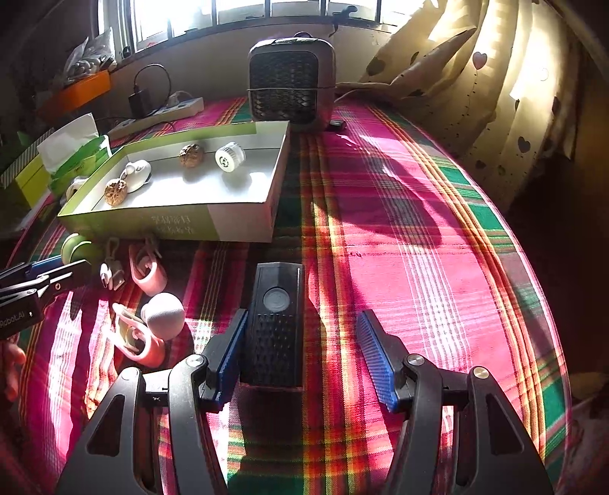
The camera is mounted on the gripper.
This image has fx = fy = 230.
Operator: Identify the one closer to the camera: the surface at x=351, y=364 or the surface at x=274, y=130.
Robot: the surface at x=351, y=364
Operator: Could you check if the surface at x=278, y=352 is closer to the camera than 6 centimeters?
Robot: no
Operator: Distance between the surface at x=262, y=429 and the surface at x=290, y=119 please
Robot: 30.5 centimeters
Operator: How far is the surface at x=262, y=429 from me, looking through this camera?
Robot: 8.8 centimeters
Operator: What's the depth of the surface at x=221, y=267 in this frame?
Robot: 14.7 centimeters
